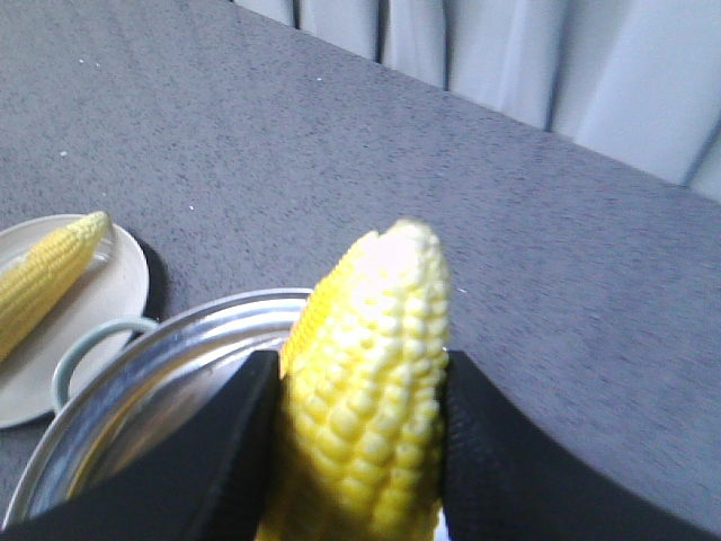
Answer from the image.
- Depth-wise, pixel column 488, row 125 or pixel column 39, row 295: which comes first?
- pixel column 39, row 295
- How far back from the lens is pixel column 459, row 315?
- 437 mm
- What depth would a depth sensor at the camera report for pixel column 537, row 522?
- 62 mm
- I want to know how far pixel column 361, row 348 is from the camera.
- 100 mm
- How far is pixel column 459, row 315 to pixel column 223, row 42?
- 457 mm
